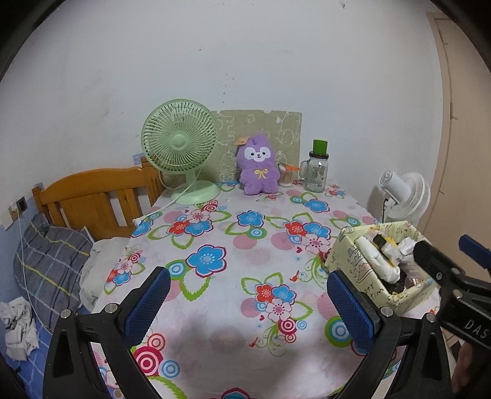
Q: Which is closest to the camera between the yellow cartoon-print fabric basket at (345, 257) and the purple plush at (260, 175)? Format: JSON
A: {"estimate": "yellow cartoon-print fabric basket"}
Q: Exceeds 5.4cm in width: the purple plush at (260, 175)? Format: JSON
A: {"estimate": true}
